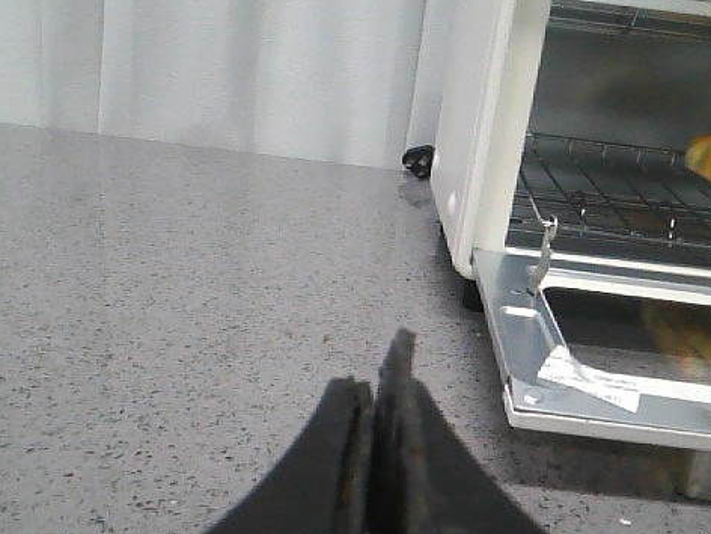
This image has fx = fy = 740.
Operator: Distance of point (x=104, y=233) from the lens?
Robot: About 49.7 cm.
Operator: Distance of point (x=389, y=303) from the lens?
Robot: About 43.2 cm.
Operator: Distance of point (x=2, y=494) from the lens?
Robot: About 24.7 cm.
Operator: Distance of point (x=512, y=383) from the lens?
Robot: About 27.7 cm.
